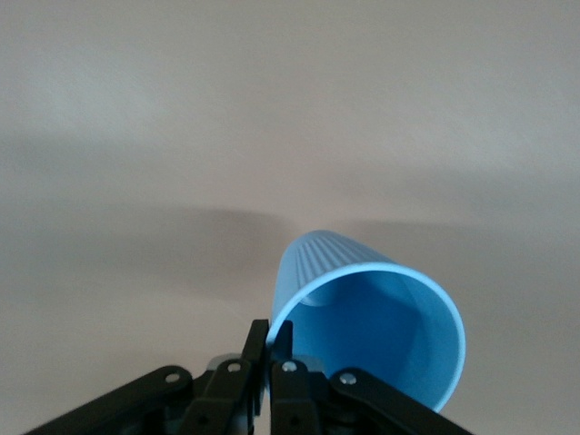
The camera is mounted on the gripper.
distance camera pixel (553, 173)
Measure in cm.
30.7 cm.
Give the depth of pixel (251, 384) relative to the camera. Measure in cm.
11.3 cm.
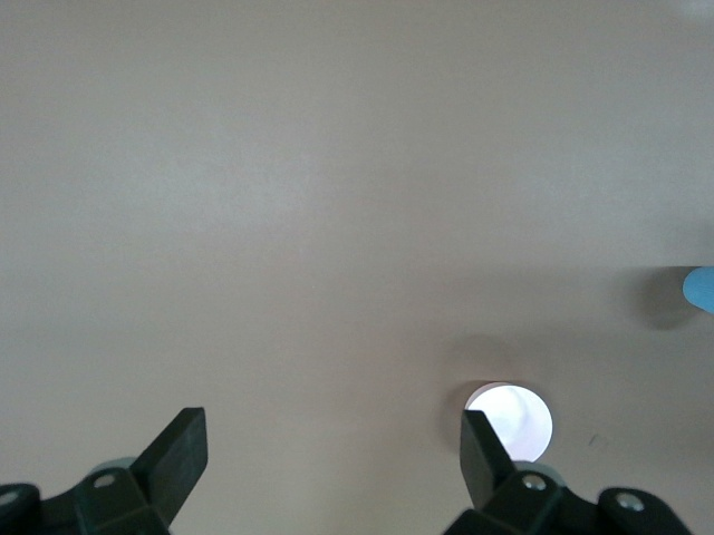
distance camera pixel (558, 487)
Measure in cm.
10.4 cm.
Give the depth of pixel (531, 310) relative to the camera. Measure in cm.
59.8 cm.
